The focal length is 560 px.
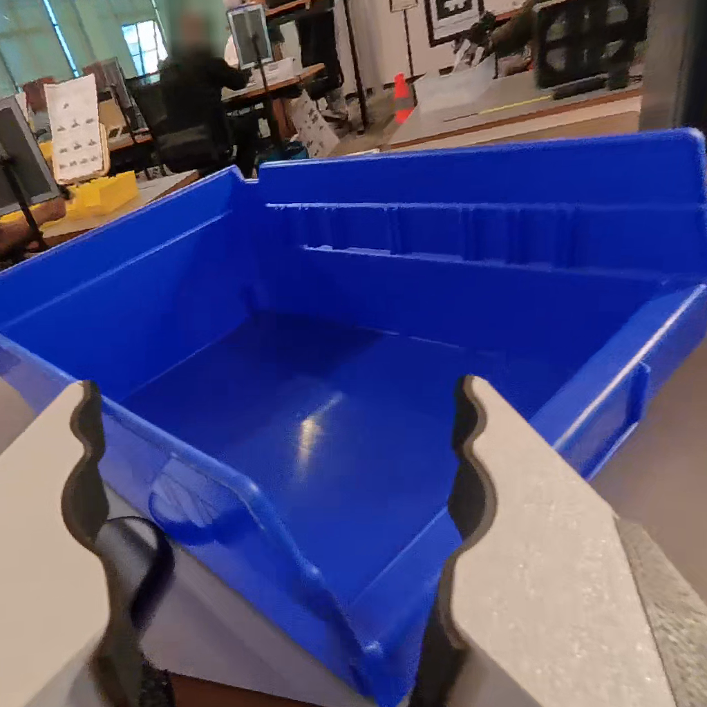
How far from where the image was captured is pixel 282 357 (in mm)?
362

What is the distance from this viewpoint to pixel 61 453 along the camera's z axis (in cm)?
9.5

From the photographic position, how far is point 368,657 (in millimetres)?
119

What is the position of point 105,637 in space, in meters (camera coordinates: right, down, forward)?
(-0.031, 0.036, 0.062)

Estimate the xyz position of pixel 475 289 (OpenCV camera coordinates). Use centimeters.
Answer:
(5.9, -2.9, 30.4)

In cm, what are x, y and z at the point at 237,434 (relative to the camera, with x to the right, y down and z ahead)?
(-6.6, 4.6, 29.6)

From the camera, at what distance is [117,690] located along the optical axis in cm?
6.3

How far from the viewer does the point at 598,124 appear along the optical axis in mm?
679

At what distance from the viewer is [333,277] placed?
370mm

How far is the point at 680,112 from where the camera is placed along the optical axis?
0.36 meters

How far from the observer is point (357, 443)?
0.27 m

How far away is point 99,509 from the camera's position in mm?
95
